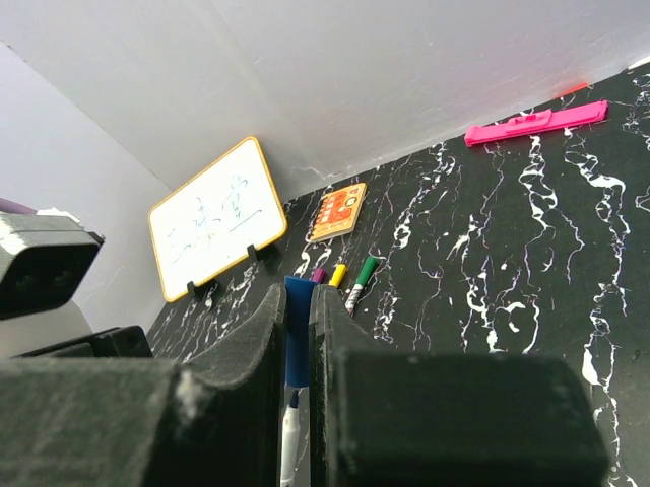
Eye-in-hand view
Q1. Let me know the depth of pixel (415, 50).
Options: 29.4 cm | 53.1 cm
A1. 53.1 cm

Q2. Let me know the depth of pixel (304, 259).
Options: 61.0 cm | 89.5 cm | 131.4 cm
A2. 61.0 cm

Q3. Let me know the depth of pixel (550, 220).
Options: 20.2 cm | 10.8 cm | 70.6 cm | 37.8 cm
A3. 37.8 cm

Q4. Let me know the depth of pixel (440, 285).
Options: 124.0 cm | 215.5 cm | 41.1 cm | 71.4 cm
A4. 41.1 cm

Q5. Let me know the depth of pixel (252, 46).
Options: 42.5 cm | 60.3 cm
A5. 60.3 cm

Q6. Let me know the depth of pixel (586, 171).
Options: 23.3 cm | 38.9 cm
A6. 38.9 cm

